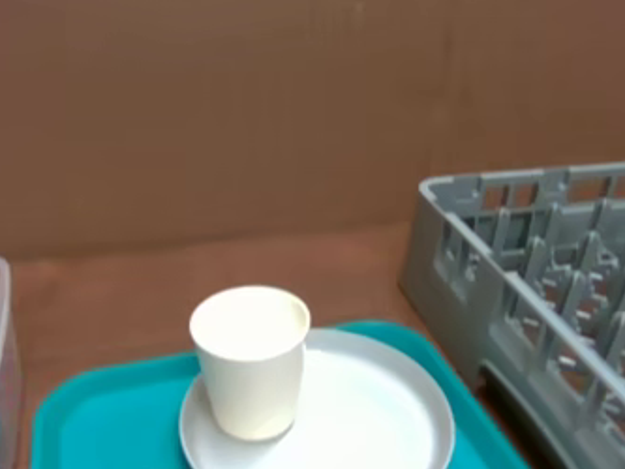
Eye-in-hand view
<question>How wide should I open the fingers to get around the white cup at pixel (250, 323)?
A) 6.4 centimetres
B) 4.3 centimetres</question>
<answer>A) 6.4 centimetres</answer>
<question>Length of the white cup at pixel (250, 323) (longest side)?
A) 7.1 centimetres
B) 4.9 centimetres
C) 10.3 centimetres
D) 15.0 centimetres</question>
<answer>C) 10.3 centimetres</answer>
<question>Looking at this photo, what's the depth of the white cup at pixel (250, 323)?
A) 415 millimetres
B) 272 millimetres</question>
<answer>A) 415 millimetres</answer>
